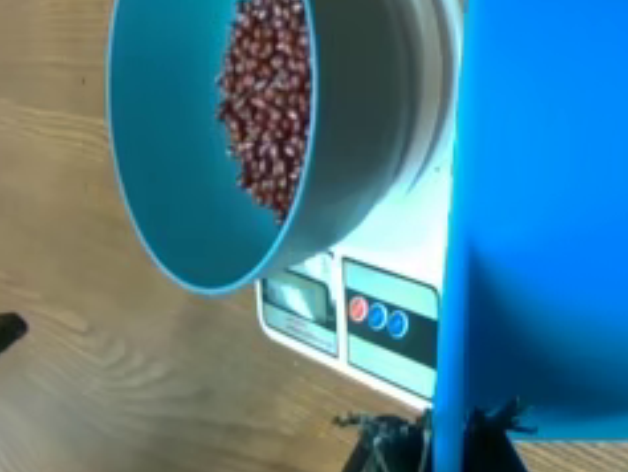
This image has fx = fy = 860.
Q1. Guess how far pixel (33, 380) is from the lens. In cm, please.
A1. 83.3

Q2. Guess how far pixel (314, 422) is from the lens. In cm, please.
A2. 48.7

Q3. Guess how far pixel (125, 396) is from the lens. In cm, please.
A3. 68.0

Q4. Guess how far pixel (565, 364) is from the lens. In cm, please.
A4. 10.2

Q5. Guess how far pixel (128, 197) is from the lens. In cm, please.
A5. 41.2

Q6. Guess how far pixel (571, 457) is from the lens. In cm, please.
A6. 34.4

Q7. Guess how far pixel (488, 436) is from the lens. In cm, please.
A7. 8.5

